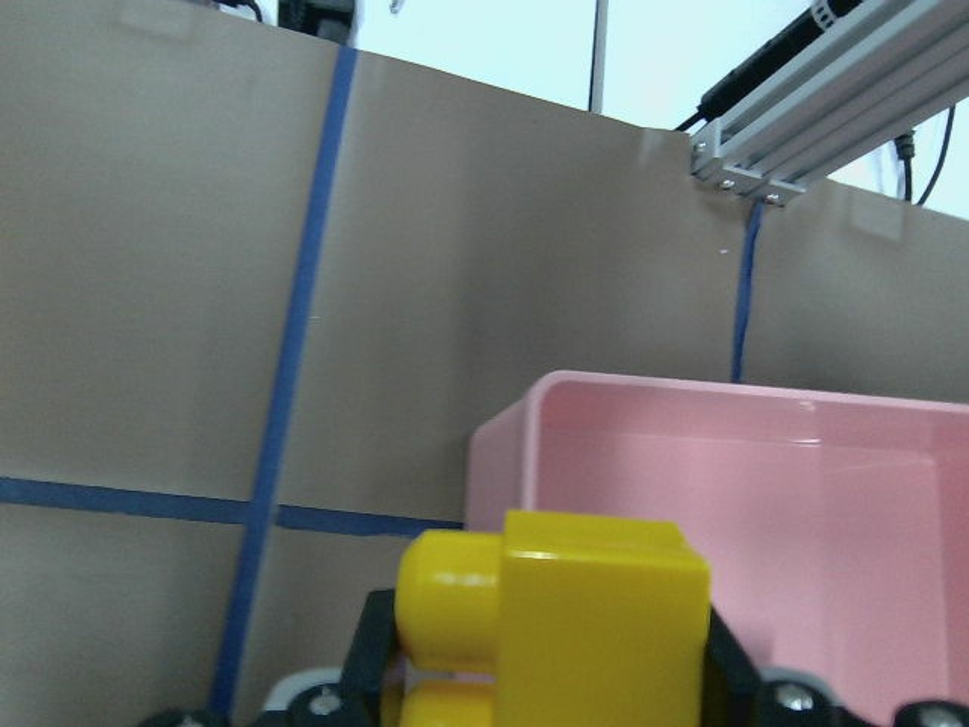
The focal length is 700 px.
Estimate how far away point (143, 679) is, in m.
0.283
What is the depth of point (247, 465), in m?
0.309
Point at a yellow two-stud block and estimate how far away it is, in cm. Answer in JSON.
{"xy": [583, 609], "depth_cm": 12.9}
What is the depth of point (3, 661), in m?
0.269
